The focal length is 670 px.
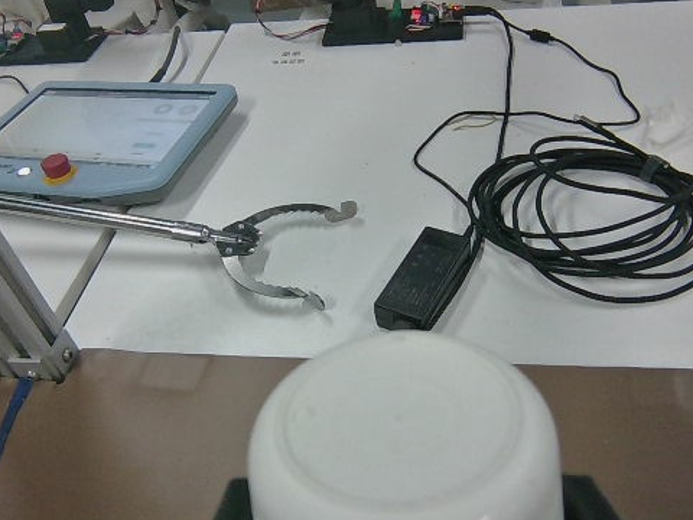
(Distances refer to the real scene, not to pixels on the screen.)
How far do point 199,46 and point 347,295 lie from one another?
569mm

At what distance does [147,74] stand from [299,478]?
0.92 meters

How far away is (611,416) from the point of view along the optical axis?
405mm

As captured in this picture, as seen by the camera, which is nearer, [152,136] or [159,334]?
[159,334]

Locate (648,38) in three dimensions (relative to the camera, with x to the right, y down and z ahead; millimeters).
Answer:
(389, -286, 859)

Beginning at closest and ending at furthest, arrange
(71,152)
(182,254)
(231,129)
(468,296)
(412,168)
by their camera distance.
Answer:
(468,296) → (182,254) → (412,168) → (71,152) → (231,129)

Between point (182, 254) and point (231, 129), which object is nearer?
point (182, 254)

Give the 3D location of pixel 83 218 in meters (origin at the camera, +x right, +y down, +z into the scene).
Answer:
(-0.264, -0.041, 0.680)

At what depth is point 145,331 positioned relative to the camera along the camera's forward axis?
604mm

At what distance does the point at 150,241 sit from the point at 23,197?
0.519 feet

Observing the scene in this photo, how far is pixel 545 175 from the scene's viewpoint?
685mm

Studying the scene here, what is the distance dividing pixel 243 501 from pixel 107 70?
3.121ft

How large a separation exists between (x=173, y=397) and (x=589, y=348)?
0.32 metres

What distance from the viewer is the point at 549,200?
0.66 m

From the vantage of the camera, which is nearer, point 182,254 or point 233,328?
point 233,328

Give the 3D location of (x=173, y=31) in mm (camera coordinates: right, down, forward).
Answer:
(-260, -345, 1021)

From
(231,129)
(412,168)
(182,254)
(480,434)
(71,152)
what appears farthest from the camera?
(231,129)

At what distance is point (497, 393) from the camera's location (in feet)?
0.42

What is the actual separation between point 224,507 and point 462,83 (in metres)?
0.77

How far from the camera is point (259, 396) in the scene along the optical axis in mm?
448

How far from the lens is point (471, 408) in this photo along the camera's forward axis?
12.5cm

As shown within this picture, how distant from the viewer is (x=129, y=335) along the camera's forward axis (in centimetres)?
60.2

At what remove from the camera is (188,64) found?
3.160 ft
